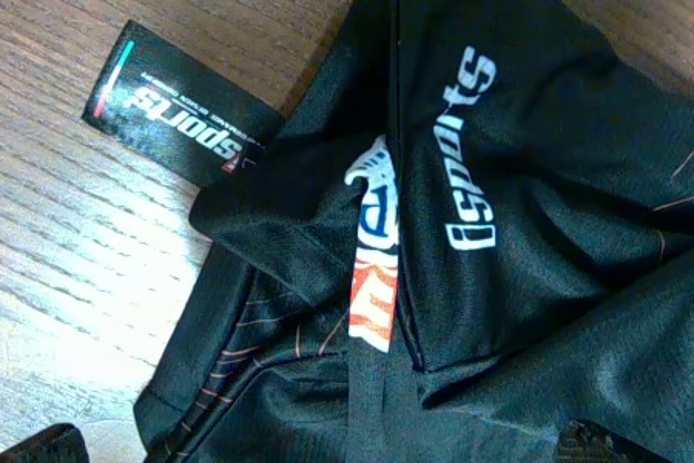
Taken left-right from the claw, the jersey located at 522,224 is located 0.058 meters right.
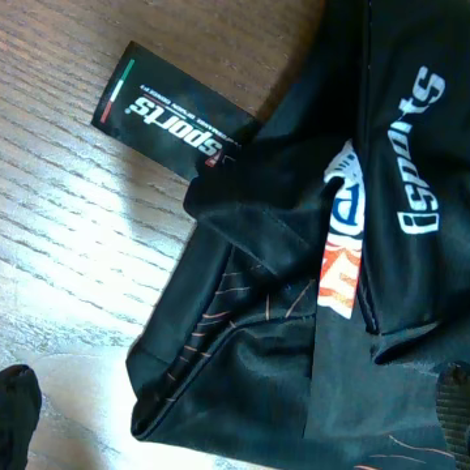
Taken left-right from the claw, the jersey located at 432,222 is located 0.067 meters right.
